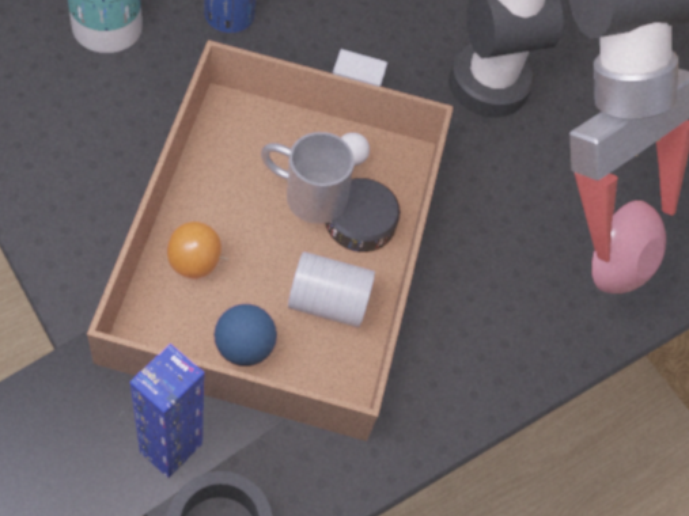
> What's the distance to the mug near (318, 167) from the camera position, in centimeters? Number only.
121.0
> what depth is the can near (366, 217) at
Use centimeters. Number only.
120.0
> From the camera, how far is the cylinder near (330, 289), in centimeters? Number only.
112.1
